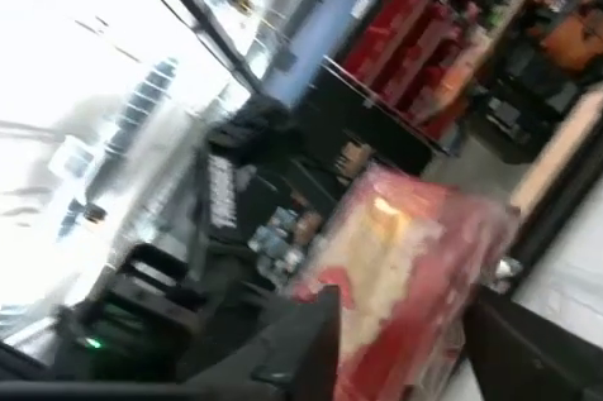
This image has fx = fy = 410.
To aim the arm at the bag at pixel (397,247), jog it 0 millimetres to the left and 10 millimetres up.
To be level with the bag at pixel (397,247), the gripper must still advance 13 millimetres.
